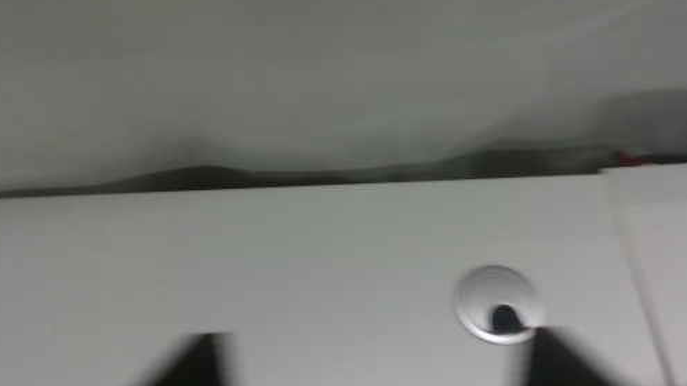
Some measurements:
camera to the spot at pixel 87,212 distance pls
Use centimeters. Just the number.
43.9
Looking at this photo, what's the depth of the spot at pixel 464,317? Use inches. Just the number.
16.0
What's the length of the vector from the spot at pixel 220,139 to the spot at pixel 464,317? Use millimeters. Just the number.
208
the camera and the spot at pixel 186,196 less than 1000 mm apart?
yes
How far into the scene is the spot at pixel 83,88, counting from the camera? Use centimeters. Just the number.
37.8
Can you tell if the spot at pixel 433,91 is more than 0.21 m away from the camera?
yes
